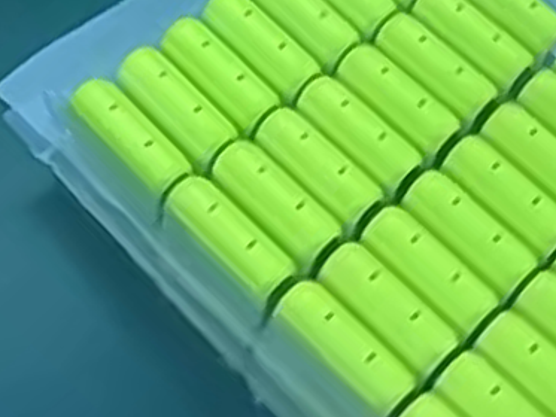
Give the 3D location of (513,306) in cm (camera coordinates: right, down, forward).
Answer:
(12.0, 4.9, 54.1)

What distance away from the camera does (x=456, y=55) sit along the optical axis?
60.4cm

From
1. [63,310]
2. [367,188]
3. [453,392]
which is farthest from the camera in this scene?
[63,310]

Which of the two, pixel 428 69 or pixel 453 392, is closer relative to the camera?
pixel 453 392

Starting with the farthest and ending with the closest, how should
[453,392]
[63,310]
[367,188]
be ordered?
1. [63,310]
2. [367,188]
3. [453,392]

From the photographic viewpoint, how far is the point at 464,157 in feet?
1.88

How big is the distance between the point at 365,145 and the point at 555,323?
13.7 centimetres

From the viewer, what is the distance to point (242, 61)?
1.958 feet

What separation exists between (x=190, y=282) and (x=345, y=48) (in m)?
0.16

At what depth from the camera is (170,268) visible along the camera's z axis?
1.954 ft

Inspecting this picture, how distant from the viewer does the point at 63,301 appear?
1.04 metres

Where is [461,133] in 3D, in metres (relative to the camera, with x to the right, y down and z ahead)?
(0.102, -0.042, 0.591)

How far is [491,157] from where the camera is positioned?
1.880 feet

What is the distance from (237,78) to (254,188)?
0.07m

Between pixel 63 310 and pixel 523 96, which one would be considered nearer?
pixel 523 96

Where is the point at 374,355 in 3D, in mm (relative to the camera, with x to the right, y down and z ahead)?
(47, 71, 520)

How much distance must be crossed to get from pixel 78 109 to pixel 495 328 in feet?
0.82

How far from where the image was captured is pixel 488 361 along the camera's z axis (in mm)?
527

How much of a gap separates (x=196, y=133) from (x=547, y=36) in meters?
0.21

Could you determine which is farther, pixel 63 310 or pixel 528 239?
pixel 63 310

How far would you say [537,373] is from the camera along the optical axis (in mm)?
523

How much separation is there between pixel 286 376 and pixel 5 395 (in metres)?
0.55

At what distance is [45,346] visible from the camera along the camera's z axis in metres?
1.04
